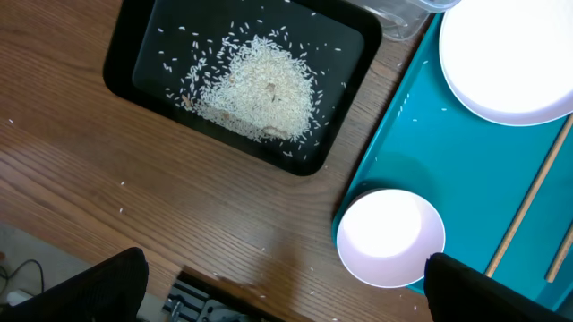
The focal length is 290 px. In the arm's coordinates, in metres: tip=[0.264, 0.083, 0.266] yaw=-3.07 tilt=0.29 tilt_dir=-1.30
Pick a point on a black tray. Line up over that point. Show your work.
Black tray: at (343, 26)
Going straight down, the gripper lands at: (300, 152)
Offset right in the picture ~ 0.047 m
Offset up in the picture ~ 0.145 m
Picture right, in the arm's axes = (cos(yaw), sin(yaw)) = (cos(-3.07), sin(-3.07)) = (-0.997, -0.072)
Picture up, in the arm's axes = (-sin(yaw), cos(yaw)) = (0.072, -0.997)
Move = offset right * picture right + offset up * picture up = 0.047 * (-0.997, -0.072) + 0.145 * (0.072, -0.997) = (-0.036, -0.148) m
Target = tip + move = (0.264, 0.083) + (-0.036, -0.148) = (0.228, -0.065) m
Length of the move = sqrt((-0.036)**2 + (-0.148)**2) = 0.152 m
Lined up before the move (within 0.02 m)? 0.152 >= 0.02, so no
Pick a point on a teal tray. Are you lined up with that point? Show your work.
Teal tray: at (450, 156)
Going straight down, the gripper lands at: (300, 152)
Offset right in the picture ~ 0.181 m
Offset up in the picture ~ -0.003 m
Picture right, in the arm's axes = (cos(yaw), sin(yaw)) = (cos(-3.07), sin(-3.07)) = (-0.997, -0.072)
Picture up, in the arm's axes = (-sin(yaw), cos(yaw)) = (0.072, -0.997)
Move = offset right * picture right + offset up * picture up = 0.181 * (-0.997, -0.072) + (-0.003) * (0.072, -0.997) = (-0.181, -0.010) m
Target = tip + move = (0.264, 0.083) + (-0.181, -0.010) = (0.083, 0.073) m
Length of the move = sqrt((-0.181)**2 + (-0.010)**2) = 0.181 m
Lined up (within 0.02 m)? 0.181 >= 0.02, so no
